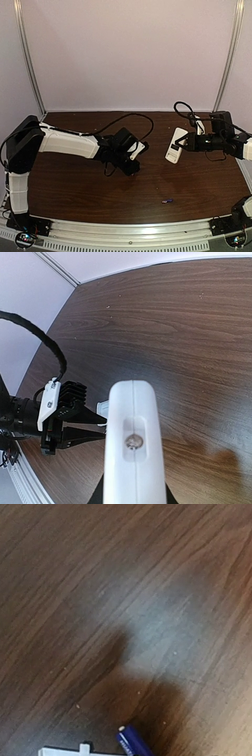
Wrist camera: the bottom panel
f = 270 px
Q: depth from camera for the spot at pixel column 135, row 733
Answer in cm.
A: 12.3cm
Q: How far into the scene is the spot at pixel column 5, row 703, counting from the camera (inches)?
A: 5.3in
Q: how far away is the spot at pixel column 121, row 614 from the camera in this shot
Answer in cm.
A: 13.6cm
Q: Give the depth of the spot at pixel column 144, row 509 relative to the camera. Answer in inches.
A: 5.7in
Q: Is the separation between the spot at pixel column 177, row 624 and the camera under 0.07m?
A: nope
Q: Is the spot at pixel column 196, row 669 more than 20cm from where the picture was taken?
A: nope
